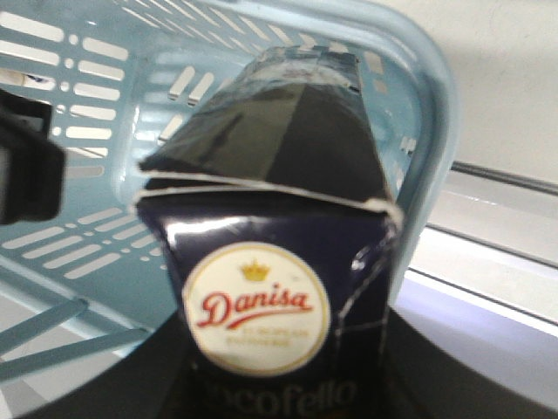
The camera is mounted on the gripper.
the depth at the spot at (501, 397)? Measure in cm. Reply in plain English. About 6.2 cm from the camera.
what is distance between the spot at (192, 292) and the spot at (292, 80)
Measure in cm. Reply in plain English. They're about 7.6 cm apart.
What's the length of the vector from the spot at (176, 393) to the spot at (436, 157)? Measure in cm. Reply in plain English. Just about 14.4 cm.
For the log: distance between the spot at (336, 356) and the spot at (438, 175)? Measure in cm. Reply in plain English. ~12.5 cm
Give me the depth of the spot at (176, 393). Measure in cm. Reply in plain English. The camera is 6.5 cm from the spot at (176, 393).
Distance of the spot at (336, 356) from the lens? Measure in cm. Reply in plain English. Roughly 7.1 cm from the viewpoint.
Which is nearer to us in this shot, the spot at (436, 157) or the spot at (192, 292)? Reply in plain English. Going with the spot at (192, 292).
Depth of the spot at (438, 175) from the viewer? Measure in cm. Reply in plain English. 17.7 cm.
